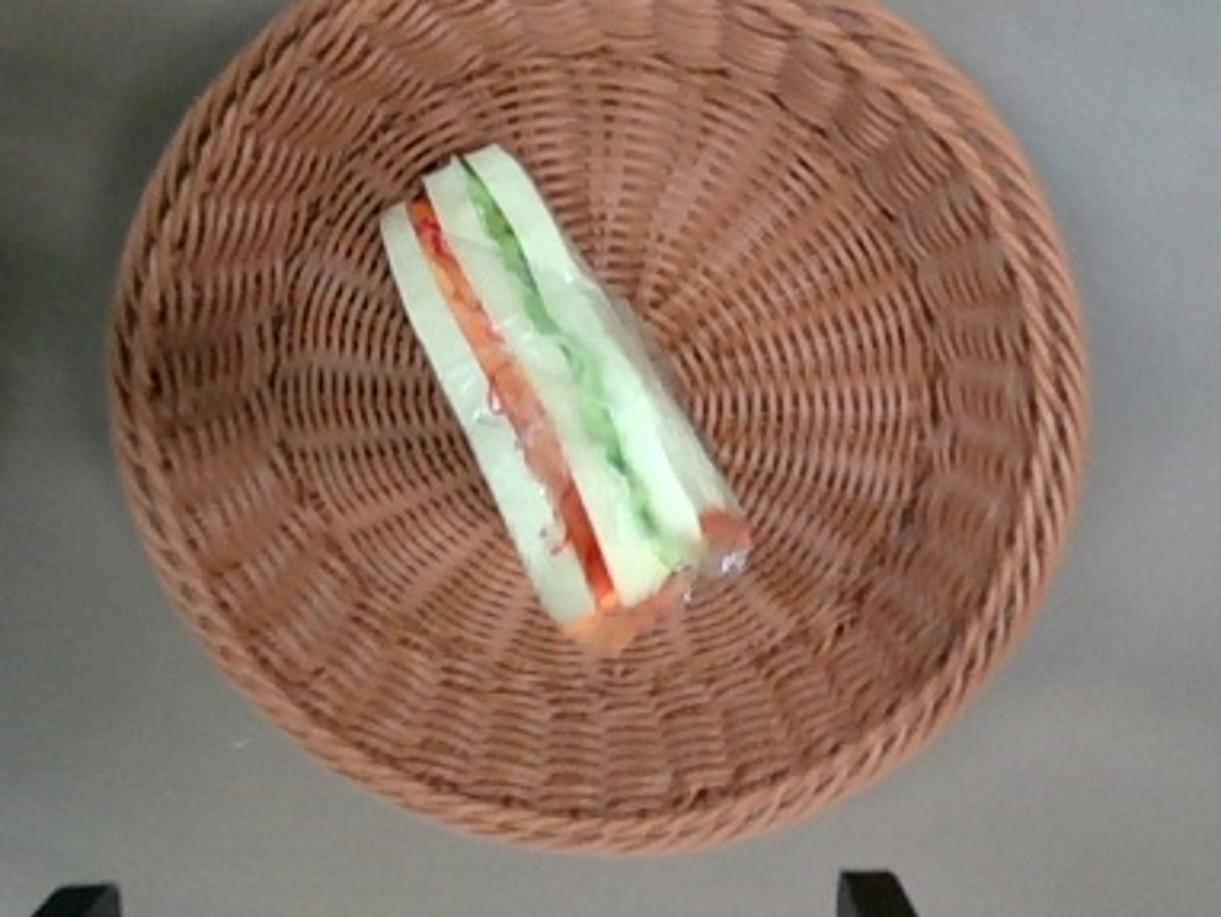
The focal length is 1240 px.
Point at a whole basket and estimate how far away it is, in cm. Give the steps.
Location: (906, 592)
Edges: (113, 383), (1085, 383)
Span in the image = 1085 − 113 = 972 px
Real span ≈ 28.8 cm
Depth = focal length × real span / span in the image = 1240 × 28.8 / 972 = 36.7 cm
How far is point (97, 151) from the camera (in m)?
0.409
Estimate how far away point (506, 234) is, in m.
0.358
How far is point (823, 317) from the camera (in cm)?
39.7
